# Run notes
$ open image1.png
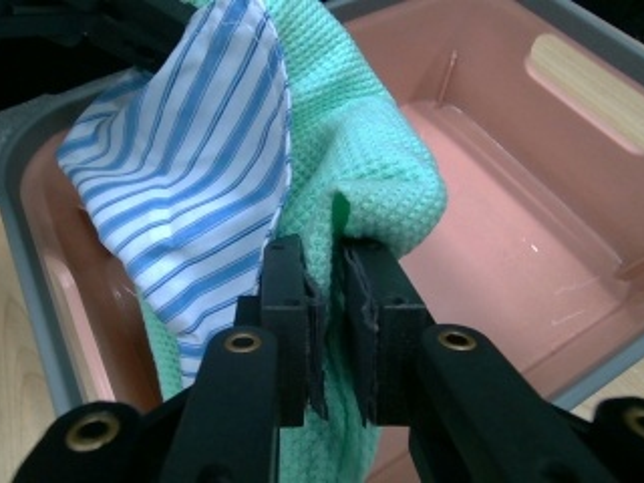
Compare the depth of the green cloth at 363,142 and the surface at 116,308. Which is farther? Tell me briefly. The surface at 116,308 is deeper.
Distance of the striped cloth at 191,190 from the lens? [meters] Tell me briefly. I'd say 0.121 m.
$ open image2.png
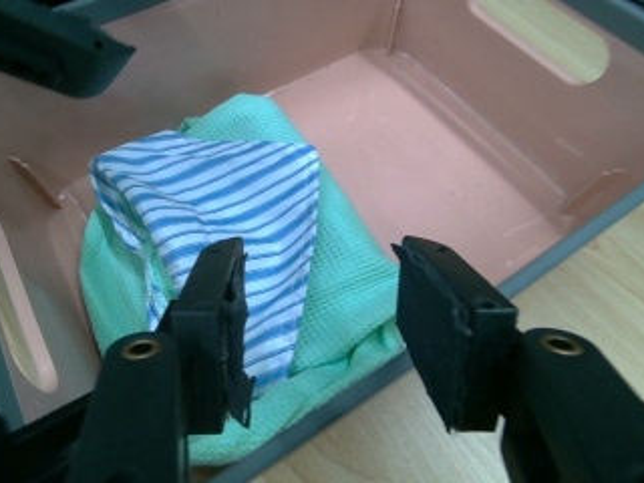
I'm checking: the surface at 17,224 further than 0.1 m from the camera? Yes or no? Yes.
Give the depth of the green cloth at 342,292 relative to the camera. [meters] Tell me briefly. Looks like 0.189 m.
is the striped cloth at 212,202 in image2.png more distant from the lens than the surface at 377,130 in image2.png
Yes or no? No.
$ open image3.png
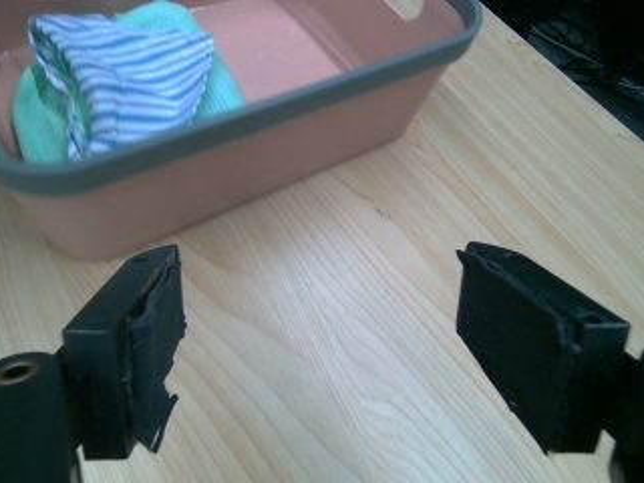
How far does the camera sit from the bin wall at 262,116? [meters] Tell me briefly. Maybe 0.185 m.
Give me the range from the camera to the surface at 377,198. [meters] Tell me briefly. Looks like 0.286 m.
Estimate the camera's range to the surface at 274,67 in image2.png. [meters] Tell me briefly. Around 0.263 m.
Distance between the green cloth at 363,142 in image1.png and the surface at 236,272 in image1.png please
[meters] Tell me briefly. Close to 0.044 m.
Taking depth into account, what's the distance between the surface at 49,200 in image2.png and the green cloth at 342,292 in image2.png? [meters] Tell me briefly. I'd say 0.161 m.
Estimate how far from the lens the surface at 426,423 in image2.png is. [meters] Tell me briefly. About 0.191 m.
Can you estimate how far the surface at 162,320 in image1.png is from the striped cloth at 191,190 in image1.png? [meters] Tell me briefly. It's about 0.037 m.
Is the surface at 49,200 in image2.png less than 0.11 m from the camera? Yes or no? No.
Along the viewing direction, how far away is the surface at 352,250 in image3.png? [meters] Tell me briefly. Maybe 0.263 m.
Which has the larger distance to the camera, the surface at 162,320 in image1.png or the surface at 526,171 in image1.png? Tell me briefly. The surface at 526,171 in image1.png lies farther out.
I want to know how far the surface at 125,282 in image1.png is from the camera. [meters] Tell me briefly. I'd estimate 0.223 m.
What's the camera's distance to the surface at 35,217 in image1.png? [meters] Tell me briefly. 0.163 m.
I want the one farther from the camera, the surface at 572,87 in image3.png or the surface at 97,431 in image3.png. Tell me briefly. The farther one is the surface at 572,87 in image3.png.
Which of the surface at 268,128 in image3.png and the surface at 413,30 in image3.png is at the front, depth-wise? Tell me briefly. The surface at 268,128 in image3.png, I think.
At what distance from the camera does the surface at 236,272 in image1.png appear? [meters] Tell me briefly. Somewhere near 0.107 m.
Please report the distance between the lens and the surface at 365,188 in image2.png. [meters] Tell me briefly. Estimated at 0.244 m.
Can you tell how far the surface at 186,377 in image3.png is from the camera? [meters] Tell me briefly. Somewhere near 0.206 m.
